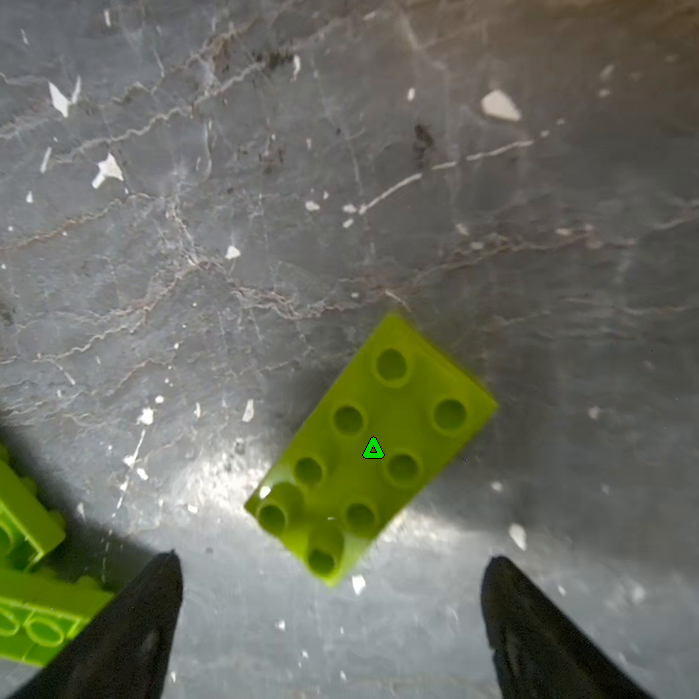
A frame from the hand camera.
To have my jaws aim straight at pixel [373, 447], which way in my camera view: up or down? up
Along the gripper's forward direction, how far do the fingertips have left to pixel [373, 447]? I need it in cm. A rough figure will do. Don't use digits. one centimetre
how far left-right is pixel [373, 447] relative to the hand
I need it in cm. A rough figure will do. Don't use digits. right by one centimetre
